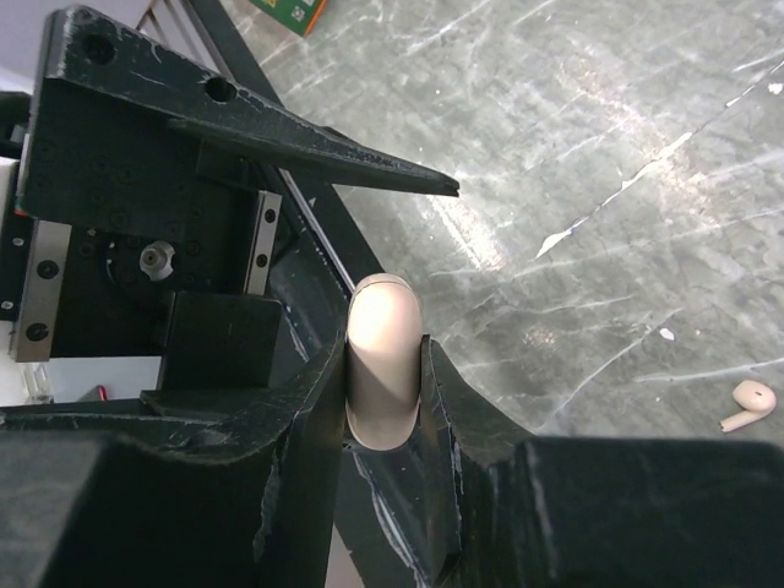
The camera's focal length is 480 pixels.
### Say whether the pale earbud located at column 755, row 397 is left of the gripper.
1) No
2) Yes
1) No

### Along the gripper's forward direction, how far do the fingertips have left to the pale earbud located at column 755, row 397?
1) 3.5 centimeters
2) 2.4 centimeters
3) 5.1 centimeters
1) 3.5 centimeters

